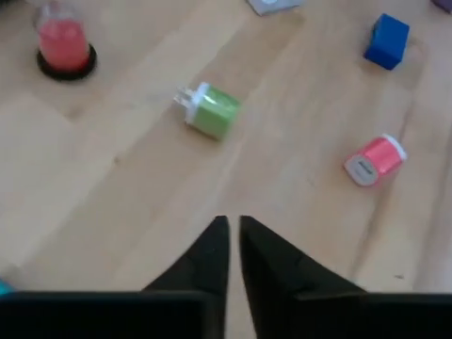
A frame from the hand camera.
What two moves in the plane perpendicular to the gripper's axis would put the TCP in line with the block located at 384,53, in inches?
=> Move 7.0 inches to the right and 2.6 inches up.
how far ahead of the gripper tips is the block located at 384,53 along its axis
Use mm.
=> Roughly 242 millimetres.
